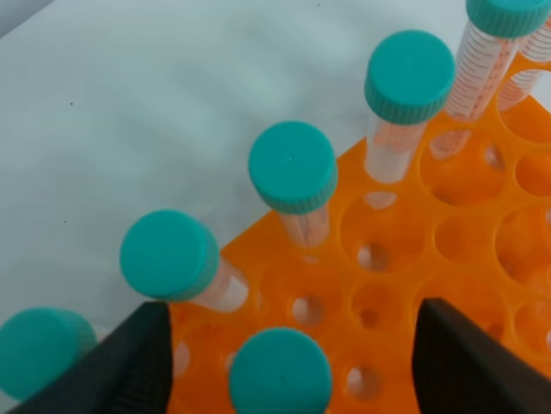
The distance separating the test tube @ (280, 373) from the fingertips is 21 mm.
